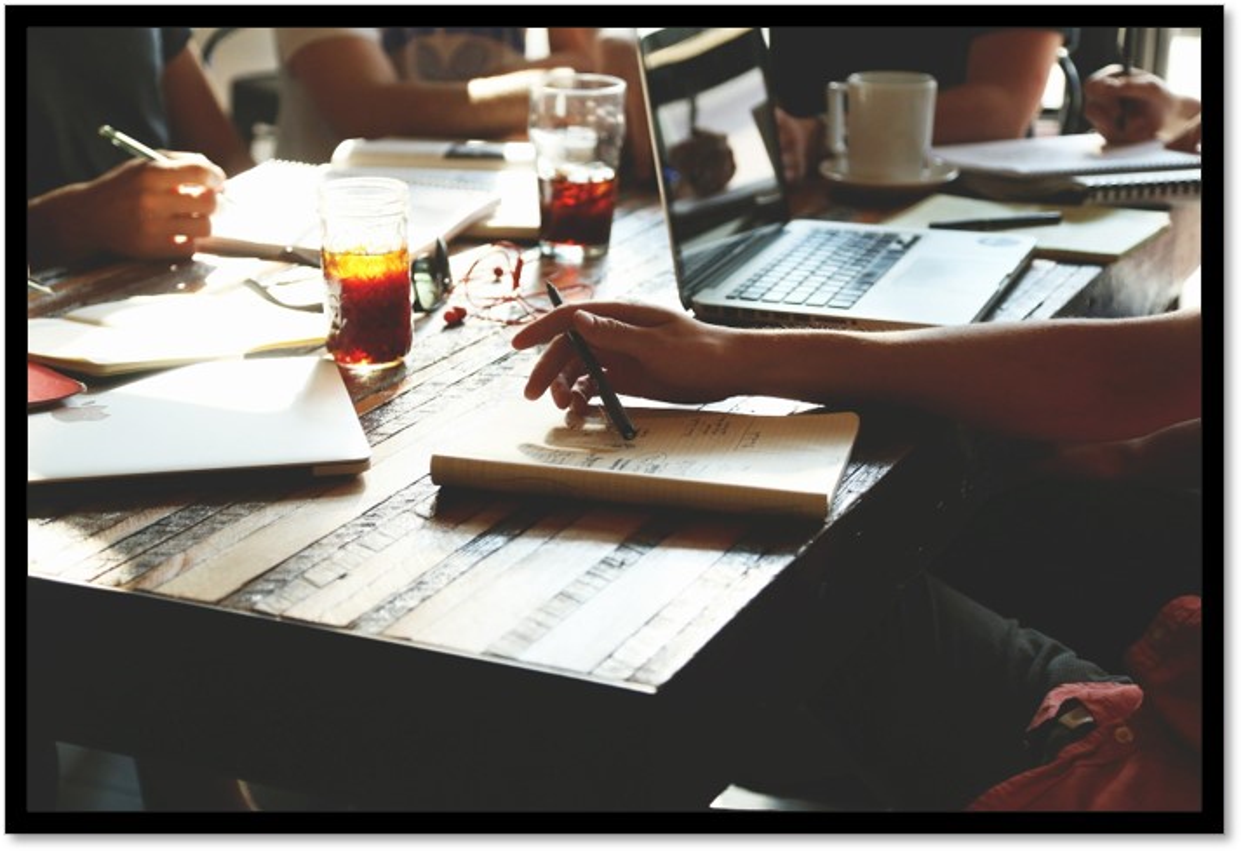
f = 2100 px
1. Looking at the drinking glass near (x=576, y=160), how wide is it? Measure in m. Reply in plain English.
Something like 0.06 metres.
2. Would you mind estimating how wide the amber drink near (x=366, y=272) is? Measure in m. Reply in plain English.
I'd estimate 0.05 metres.
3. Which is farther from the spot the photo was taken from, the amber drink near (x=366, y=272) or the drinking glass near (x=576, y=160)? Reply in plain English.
The drinking glass lies farther out.
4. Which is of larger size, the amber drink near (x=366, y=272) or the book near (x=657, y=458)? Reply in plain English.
The book is larger.
